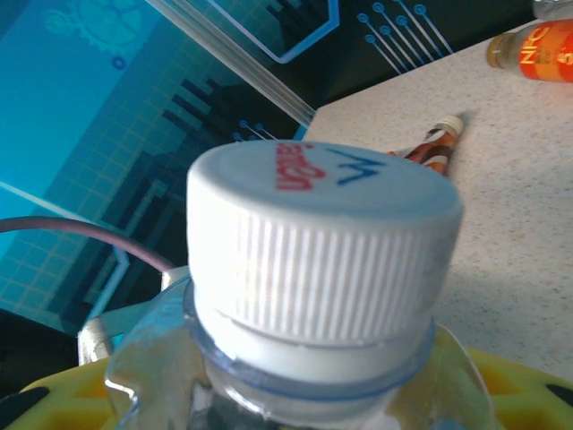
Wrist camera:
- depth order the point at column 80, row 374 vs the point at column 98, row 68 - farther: The point at column 98, row 68
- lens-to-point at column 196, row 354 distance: 7.0cm
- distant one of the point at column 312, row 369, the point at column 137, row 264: The point at column 137, row 264
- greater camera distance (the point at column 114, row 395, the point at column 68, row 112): The point at column 68, row 112
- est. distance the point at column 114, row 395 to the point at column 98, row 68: 82.2cm
